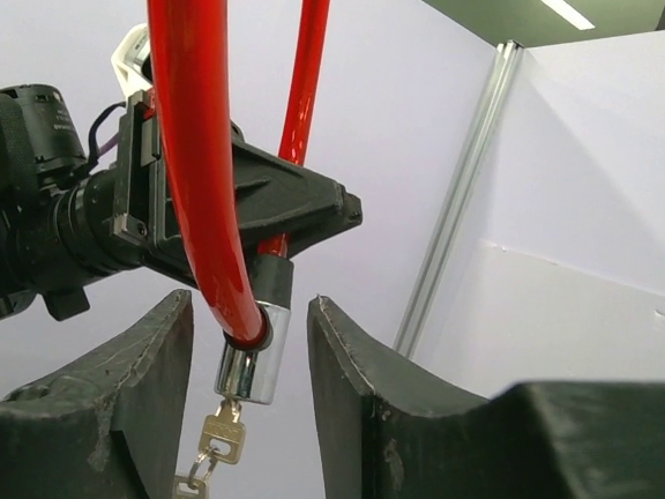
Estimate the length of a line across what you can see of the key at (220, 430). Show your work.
Actual size ≈ 1.7 cm
Opposite edges: (202, 426), (244, 435)
Apparent size = sqrt((244 - 202)^2 + (435 - 426)^2) = 43 px
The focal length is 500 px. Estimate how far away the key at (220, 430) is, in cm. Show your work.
Distance from the camera = focal length * actual size / apparent size = 500 * 1.7 / 43 = 19.8 cm
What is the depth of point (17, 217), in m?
0.287
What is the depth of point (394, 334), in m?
0.929
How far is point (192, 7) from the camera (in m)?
0.069
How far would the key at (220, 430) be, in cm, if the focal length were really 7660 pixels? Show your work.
Distance from the camera = focal length * actual size / apparent size = 7660 * 1.7 / 43 = 302.8 cm
